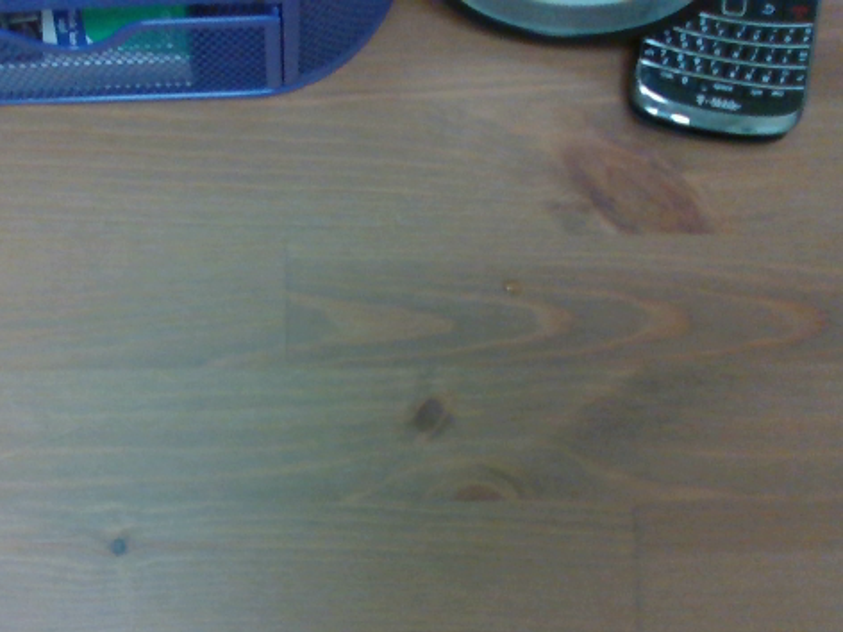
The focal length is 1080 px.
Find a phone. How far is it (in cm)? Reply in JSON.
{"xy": [727, 74], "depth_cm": 42.3}
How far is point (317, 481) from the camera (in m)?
0.42
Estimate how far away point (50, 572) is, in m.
0.42
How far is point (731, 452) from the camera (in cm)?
42.1
